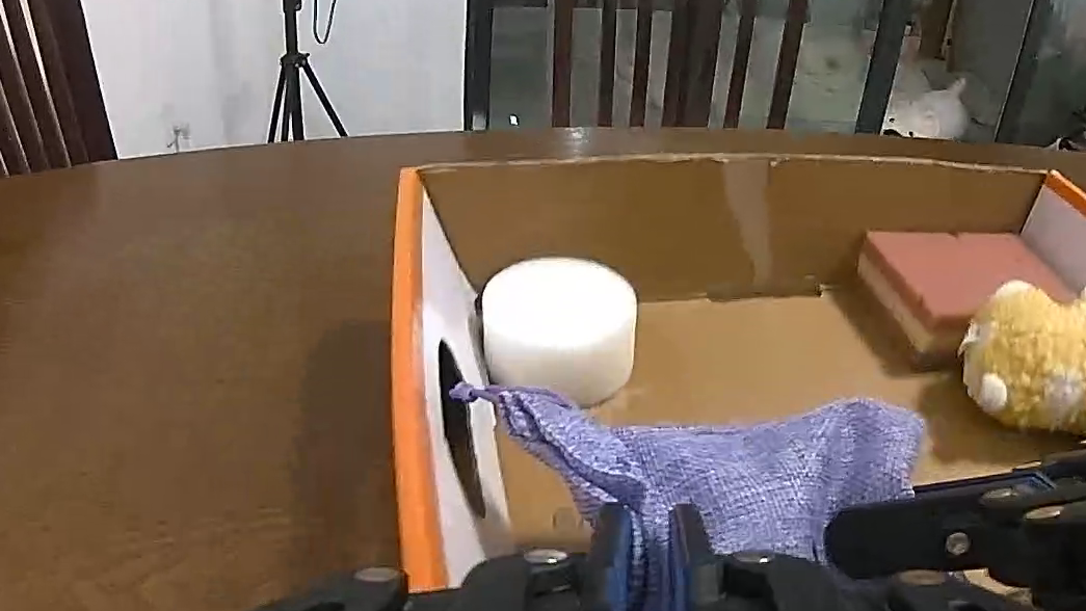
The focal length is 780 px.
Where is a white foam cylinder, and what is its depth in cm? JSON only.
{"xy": [559, 329], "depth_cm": 27.9}
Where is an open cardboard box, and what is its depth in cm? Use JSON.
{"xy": [414, 303], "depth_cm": 21.4}
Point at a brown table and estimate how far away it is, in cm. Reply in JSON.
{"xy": [138, 345], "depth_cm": 28.6}
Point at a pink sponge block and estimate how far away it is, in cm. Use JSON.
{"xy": [952, 283], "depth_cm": 33.6}
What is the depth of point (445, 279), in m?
0.280
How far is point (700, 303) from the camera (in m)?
0.354
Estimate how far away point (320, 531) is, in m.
0.229
